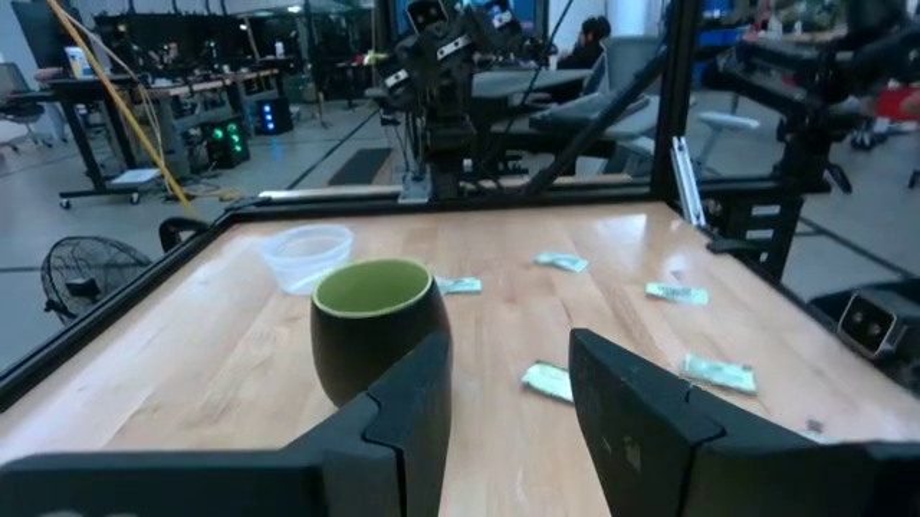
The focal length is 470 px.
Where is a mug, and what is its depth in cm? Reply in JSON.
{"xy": [377, 323], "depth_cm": 29.9}
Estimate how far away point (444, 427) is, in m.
0.09
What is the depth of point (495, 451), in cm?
32.2
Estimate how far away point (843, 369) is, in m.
0.38
